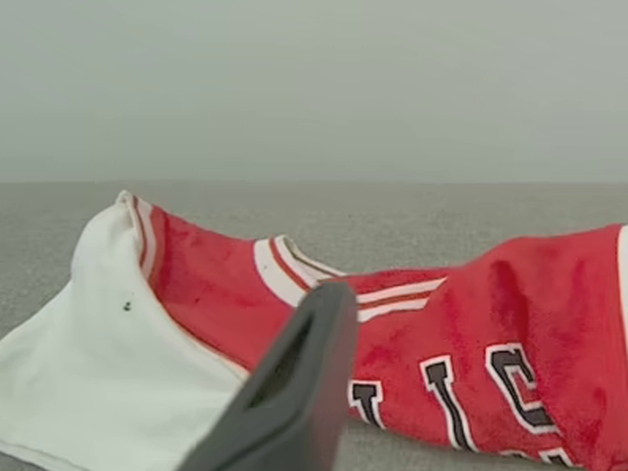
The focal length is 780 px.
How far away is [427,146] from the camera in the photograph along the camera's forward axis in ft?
2.179

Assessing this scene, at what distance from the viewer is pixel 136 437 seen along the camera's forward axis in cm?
31.7

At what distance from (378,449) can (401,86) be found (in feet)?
1.326

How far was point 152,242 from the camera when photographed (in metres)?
0.390

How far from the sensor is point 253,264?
1.282 feet

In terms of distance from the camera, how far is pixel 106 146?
74.4 centimetres

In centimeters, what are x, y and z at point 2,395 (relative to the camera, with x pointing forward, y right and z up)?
(35.6, -12.7, -6.7)

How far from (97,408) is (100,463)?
0.026 metres

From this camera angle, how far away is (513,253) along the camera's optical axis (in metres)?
0.293

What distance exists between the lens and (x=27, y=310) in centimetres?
42.3

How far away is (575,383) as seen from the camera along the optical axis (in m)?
0.267

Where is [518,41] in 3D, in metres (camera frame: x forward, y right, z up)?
(0.599, 0.159, 0.154)

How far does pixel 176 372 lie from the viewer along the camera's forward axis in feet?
1.081

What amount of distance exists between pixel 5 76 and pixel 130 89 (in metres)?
0.109

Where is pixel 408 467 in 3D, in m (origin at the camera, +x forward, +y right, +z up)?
(0.290, 0.035, -0.087)

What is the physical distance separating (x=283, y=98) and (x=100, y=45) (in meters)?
0.154
